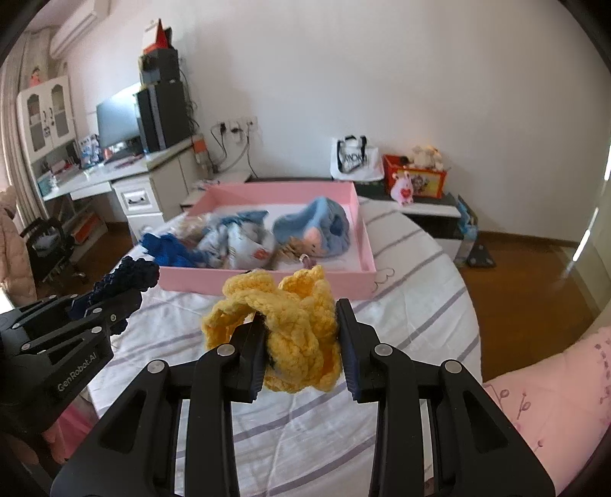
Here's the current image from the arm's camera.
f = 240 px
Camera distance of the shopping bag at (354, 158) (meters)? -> The shopping bag at (354, 158) sits about 1.185 m away.
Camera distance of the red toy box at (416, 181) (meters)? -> The red toy box at (416, 181) sits about 1.150 m away.
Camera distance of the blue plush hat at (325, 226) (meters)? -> The blue plush hat at (325, 226) sits about 0.324 m away.
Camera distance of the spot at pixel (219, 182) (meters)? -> The spot at pixel (219, 182) sits about 1.262 m away.
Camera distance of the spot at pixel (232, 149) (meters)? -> The spot at pixel (232, 149) sits about 1.359 m away.
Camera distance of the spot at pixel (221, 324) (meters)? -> The spot at pixel (221, 324) sits about 0.095 m away.
